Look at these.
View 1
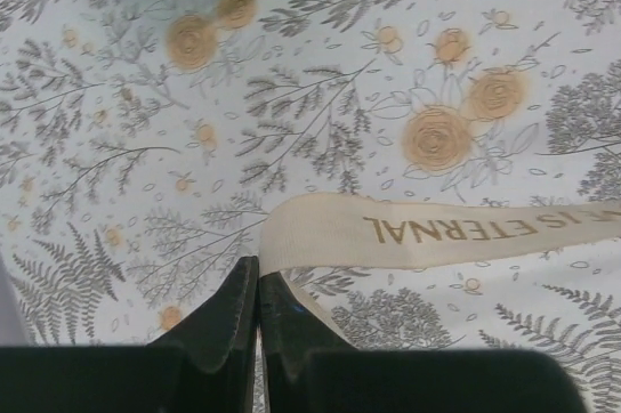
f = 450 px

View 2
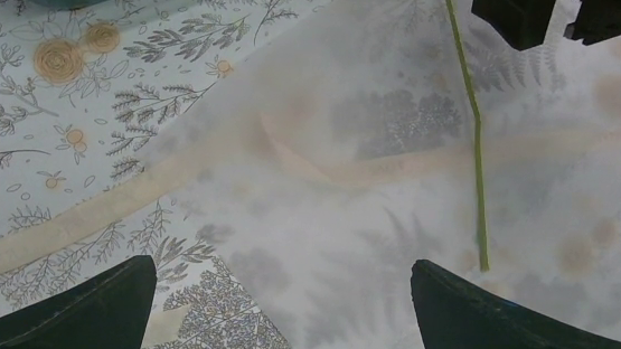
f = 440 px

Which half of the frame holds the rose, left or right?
left
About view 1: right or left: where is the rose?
right
